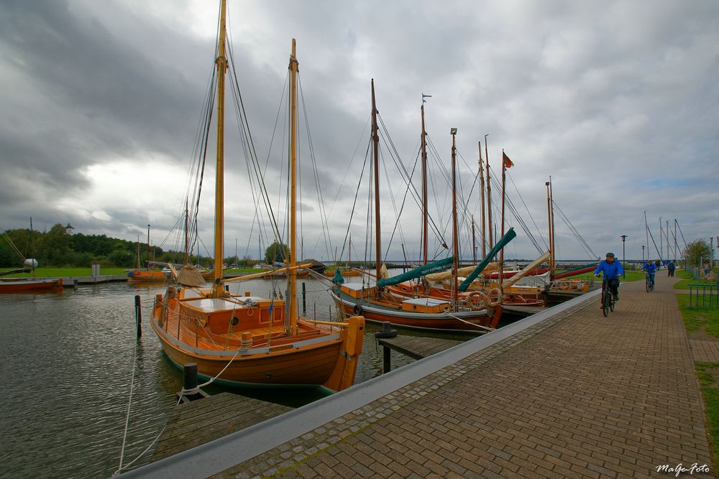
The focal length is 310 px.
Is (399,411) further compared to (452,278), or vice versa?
(452,278)

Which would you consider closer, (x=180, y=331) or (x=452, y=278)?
(x=180, y=331)

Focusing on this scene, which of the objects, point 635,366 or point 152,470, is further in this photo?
point 635,366

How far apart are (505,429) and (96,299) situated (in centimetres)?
3795

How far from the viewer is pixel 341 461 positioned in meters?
2.90

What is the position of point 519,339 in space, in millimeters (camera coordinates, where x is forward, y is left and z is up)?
(7309, -3779, -2361)

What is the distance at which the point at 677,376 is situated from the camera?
4883 mm

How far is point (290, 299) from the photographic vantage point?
8203 millimetres

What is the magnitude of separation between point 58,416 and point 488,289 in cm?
2048

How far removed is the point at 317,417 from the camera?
3664 mm

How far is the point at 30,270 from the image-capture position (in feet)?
157

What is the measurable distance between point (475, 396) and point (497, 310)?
458 inches

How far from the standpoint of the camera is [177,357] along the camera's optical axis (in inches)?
365

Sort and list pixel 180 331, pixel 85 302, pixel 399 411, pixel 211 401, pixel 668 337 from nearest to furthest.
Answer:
pixel 399 411 < pixel 211 401 < pixel 668 337 < pixel 180 331 < pixel 85 302

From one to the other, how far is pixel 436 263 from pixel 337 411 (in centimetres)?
1133

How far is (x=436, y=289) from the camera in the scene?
21.1 metres

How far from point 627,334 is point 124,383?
14.2 m

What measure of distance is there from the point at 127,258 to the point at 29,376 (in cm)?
8576

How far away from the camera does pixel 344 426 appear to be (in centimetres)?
350

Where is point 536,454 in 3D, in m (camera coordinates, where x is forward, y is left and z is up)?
(2.96, -1.69, -2.06)

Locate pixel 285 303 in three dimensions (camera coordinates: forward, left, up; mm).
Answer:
(9133, 2197, -1889)

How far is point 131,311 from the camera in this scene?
23766 millimetres

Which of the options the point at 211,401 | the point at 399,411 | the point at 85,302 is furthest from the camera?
the point at 85,302
